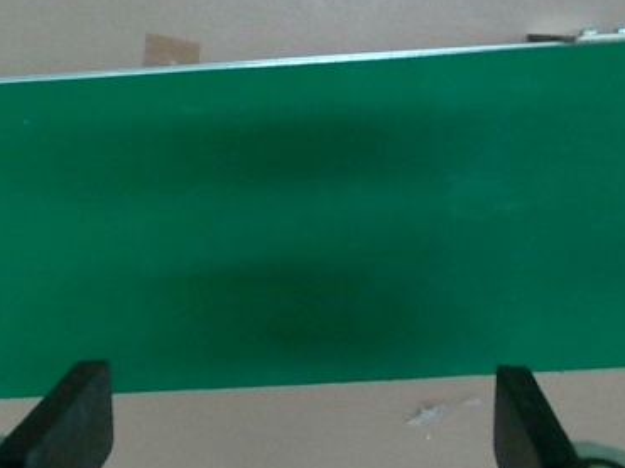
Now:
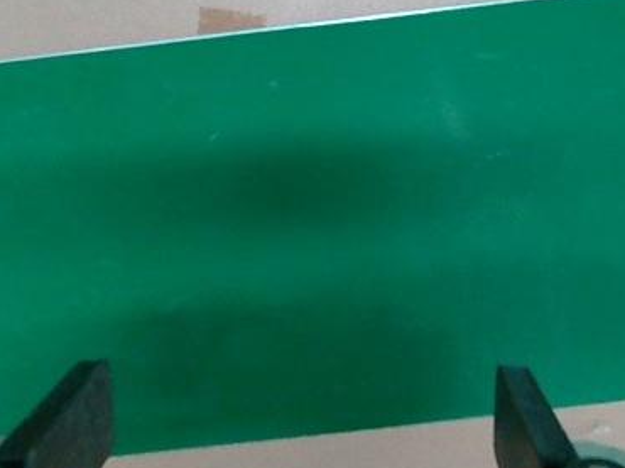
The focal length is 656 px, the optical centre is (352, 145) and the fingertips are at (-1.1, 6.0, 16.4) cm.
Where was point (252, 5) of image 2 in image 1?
[190, 34]
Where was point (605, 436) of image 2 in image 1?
[475, 408]
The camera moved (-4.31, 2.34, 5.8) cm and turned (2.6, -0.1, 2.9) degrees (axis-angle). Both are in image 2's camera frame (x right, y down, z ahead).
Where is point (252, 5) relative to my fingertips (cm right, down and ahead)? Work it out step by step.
Same point in image 1: (190, 34)
Lens distortion: small
Without the rotation = (190, 34) rotated by (-2.6, 0.1, -2.9) degrees = (188, 73)
Disparity in y = 73 - 5 = 68 px
Pixels from centre = 73 - 145 = -72 px
Depth = (focal length * move down - pixels from centre * move ahead) / disparity = (656 * 2.34 - (-72) * 5.8) / 68 = (1535.04 - (-417.6)) / 68 = 1952.64 / 68 = 28.7 cm
Right of the camera = (x - centre x) * depth / focal length = (252 - 352) * 28.7 / 656 = -4.4 cm
Down from the camera = (y - centre y) * depth / focal length = (5 - 145) * 28.7 / 656 = -6.1 cm
Offset = (right, down, depth) - fingertips = (-4.4, -6.1, 28.7) - (-1.1, 6.0, 16.4) = (-3.3, -12.1, 12.3) cm
Between the fingers? no
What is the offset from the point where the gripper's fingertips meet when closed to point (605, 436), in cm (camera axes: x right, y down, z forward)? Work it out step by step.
Same point in image 1: (475, 408)
Lens distortion: small
Without the rotation = (475, 408) rotated by (-2.6, 0.1, -2.9) degrees = (493, 437)
Disparity in x = 493 - 605 = -112 px
Pixels from centre = 493 - 352 = 141 px
Depth = (focal length * move right - pixels from centre * move ahead) / disparity = (656 * (-4.31) - 141 * 5.8) / (-112) = (-2827.36 - 817.8) / (-112) = -3645.16 / (-112) = 32.5 cm
Right of the camera ≈ 12.7 cm
Down from the camera ≈ 14.7 cm
Offset = (right, down, depth) - fingertips = (12.7, 14.7, 32.5) - (-1.1, 6.0, 16.4) = (13.8, 8.7, 16.1) cm
Between the fingers? no
